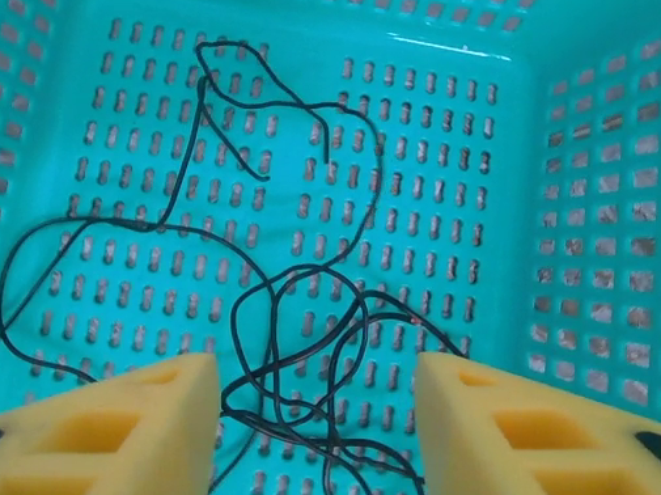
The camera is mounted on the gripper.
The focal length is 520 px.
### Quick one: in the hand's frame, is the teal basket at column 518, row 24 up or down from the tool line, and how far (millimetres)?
43 up

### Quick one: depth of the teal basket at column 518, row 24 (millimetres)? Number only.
202

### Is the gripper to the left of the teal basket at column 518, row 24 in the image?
yes

